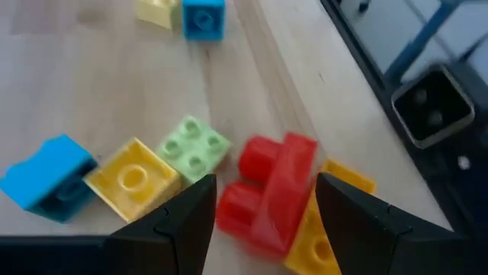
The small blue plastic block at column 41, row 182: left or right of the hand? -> Left.
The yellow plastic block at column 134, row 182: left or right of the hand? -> Left.
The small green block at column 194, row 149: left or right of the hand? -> Left.
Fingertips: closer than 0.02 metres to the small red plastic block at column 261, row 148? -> No.
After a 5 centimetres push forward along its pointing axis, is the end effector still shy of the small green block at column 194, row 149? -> No.
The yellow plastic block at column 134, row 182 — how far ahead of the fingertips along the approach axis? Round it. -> 1 centimetre.
